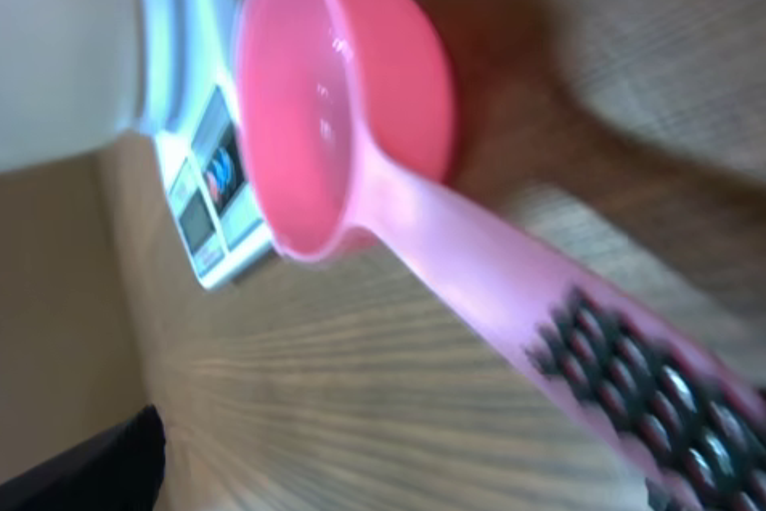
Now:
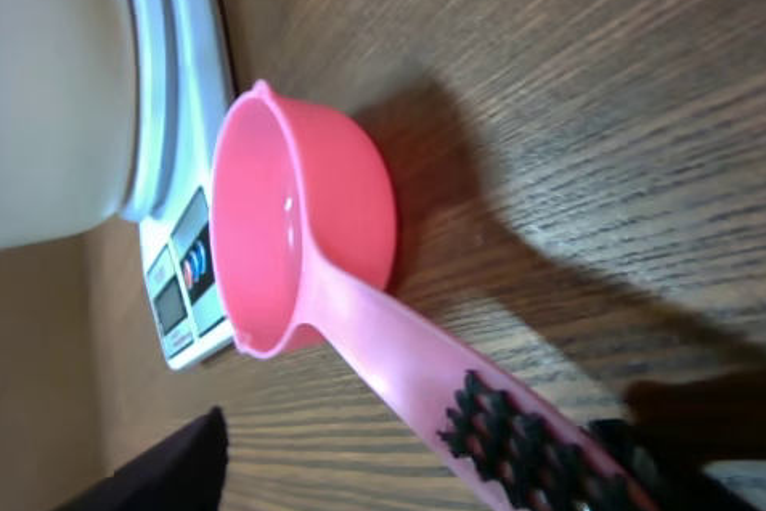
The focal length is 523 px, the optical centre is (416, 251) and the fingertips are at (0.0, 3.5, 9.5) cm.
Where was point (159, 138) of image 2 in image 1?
[167, 37]
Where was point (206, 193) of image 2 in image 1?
[225, 92]
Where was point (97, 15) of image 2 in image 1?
out of view
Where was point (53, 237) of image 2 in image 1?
[66, 156]
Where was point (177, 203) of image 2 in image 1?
[193, 110]
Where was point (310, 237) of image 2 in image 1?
[364, 128]
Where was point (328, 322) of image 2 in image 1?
[387, 225]
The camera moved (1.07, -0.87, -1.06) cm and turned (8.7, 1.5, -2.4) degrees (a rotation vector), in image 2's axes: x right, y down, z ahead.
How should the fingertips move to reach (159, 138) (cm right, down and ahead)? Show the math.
Match in image 1: (167, 37)
Lens distortion: small
With the camera's turn undone = (167, 37) rotated by (-8.7, -1.5, 2.4) degrees = (170, 113)
Disparity in y = 113 - 138 = -25 px
Pixels from centre = 113 - 251 = -138 px
Depth = (focal length · move down - pixels from centre · move ahead) / disparity = (523 · (-0.87) - (-138) · (-1.06)) / (-25) = (-455.01 - 146.28) / (-25) = -601.29 / (-25) = 24.1 cm
Right of the camera = (x - centre x) · depth / focal length = (159 - 416) · 24.1 / 523 = -11.8 cm
Down from the camera = (y - centre y) · depth / focal length = (138 - 251) · 24.1 / 523 = -5.2 cm
Offset = (right, down, depth) - fingertips = (-11.8, -5.2, 24.1) - (0.0, 3.5, 9.5) = (-11.8, -8.7, 14.6) cm
Between the fingers? no
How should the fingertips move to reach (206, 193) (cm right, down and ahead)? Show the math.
Match in image 1: (225, 92)
Lens distortion: small
With the camera's turn undone = (225, 92) rotated by (-8.7, -1.5, 2.4) degrees = (221, 167)
Disparity in y = 167 - 193 = -26 px
Pixels from centre = 167 - 251 = -84 px
Depth = (focal length · move down - pixels from centre · move ahead) / disparity = (523 · (-0.87) - (-84) · (-1.06)) / (-26) = (-455.01 - 89.04) / (-26) = -544.05 / (-26) = 20.9 cm
Right of the camera = (x - centre x) · depth / focal length = (206 - 416) · 20.9 / 523 = -8.4 cm
Down from the camera = (y - centre y) · depth / focal length = (193 - 251) · 20.9 / 523 = -2.3 cm
Offset = (right, down, depth) - fingertips = (-8.4, -2.3, 20.9) - (0.0, 3.5, 9.5) = (-8.4, -5.8, 11.4) cm
Between the fingers? no
